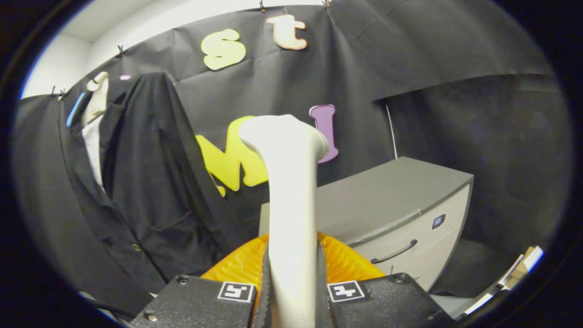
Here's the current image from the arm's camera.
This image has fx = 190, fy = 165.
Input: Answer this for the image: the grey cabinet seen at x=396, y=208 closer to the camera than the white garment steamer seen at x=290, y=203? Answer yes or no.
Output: No.
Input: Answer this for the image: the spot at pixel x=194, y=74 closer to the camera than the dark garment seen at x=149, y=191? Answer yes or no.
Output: No.
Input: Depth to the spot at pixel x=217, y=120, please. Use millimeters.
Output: 681 mm.
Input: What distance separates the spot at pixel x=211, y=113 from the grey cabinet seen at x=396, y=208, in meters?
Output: 0.709 m.
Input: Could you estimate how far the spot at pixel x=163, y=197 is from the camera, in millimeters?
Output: 299 mm.
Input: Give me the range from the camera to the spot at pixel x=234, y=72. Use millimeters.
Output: 679 mm.
